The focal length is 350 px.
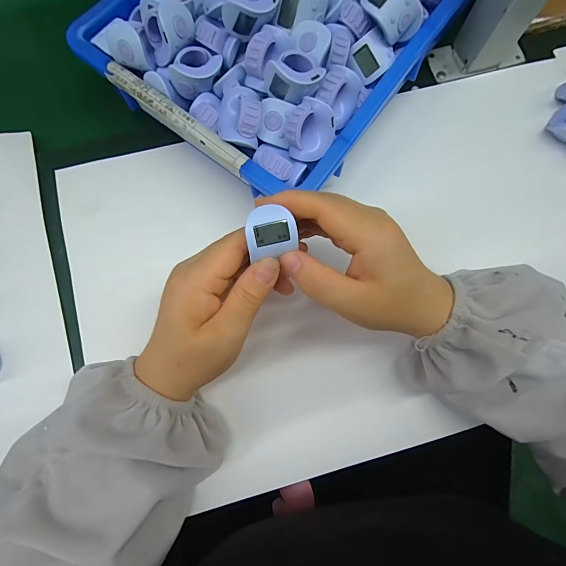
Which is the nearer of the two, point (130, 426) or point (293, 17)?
point (130, 426)

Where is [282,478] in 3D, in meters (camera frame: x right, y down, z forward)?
(-0.001, 0.155, 0.276)

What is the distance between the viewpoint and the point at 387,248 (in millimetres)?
196

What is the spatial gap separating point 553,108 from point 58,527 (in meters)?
0.524

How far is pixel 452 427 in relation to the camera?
257 millimetres

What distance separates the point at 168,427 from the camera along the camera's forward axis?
0.210 metres

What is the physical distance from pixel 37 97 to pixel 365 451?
209.6 centimetres

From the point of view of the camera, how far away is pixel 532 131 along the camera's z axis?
0.350 metres

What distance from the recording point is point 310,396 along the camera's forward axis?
290 mm

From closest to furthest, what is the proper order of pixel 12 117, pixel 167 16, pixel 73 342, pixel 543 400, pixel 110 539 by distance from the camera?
pixel 110 539 → pixel 543 400 → pixel 167 16 → pixel 73 342 → pixel 12 117

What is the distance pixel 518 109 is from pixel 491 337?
0.949ft

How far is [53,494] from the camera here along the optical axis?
0.681 ft

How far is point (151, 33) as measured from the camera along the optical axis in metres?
0.262

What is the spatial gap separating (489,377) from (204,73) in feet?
0.948

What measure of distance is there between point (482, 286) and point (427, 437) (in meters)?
0.124

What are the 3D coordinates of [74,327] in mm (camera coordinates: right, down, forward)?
(-173, 37, 288)

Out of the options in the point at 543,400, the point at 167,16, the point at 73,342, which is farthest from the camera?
the point at 73,342

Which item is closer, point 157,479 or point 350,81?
point 157,479

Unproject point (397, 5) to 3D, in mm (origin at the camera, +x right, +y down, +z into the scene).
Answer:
(83, -202, 252)

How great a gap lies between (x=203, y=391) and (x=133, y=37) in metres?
0.272

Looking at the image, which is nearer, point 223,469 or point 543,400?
point 543,400

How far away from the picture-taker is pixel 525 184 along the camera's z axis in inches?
14.75

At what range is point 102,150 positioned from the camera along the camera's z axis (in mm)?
1907
